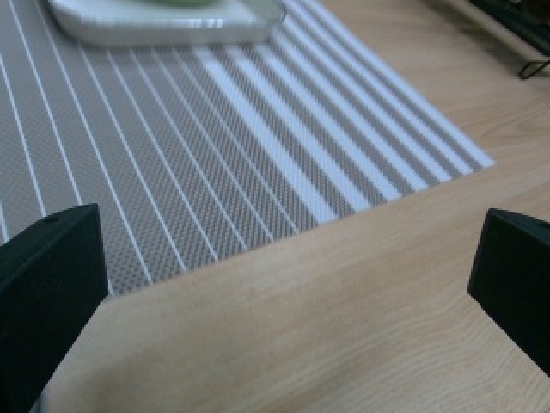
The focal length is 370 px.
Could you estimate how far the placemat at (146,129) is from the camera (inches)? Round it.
7 in.

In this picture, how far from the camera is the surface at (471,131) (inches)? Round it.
11 in.

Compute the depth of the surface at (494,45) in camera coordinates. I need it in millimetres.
409 mm.

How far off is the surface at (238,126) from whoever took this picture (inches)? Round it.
8 in.

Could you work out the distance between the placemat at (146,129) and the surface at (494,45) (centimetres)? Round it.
40 cm.

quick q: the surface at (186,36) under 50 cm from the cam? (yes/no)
Yes.

